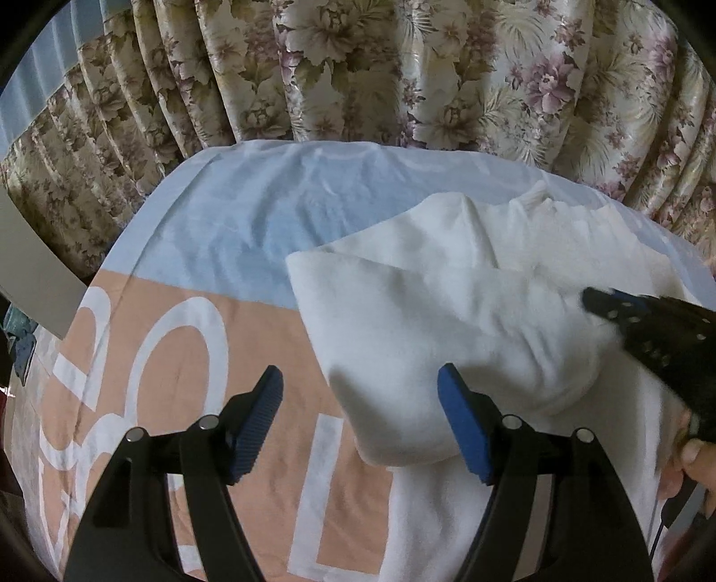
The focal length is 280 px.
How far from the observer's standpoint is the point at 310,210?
0.241 m

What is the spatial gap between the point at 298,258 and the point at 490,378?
0.429ft

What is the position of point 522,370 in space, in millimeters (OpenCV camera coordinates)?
(90, 42, 128)

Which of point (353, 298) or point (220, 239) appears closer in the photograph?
point (353, 298)

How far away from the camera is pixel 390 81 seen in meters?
0.425

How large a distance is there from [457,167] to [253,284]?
0.243 m

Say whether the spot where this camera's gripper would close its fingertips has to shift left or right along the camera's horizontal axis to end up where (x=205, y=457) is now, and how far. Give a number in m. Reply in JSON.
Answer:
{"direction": "left", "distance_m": 0.041}

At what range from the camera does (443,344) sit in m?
0.135

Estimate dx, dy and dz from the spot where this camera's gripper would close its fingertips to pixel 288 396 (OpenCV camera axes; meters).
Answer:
(-0.043, 0.028, 0.027)

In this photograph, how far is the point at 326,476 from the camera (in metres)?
0.131

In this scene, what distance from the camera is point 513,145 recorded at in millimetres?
407

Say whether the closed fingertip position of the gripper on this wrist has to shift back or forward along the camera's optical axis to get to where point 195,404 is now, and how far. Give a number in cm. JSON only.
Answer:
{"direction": "forward", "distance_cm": 2.2}

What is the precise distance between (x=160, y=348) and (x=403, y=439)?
19.0cm

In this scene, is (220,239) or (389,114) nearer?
(220,239)

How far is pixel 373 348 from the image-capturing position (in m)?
0.135

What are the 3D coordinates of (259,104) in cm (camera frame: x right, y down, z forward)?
(-21.0, -40.2, 45.4)

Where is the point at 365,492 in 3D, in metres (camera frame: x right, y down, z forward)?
(0.004, 0.111, 0.125)

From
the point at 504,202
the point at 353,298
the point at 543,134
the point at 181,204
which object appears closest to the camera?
the point at 353,298

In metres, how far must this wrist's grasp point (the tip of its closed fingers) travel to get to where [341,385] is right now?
0.013

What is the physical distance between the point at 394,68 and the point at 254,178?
37.4 cm

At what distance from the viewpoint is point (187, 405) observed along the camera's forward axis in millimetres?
152

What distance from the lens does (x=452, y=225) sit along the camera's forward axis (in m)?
0.205

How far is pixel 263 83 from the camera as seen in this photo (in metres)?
0.420

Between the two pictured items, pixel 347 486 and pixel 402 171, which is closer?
pixel 347 486

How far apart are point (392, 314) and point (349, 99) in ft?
1.584

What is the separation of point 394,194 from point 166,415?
0.270m

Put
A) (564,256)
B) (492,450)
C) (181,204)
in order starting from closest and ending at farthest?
(492,450) < (564,256) < (181,204)
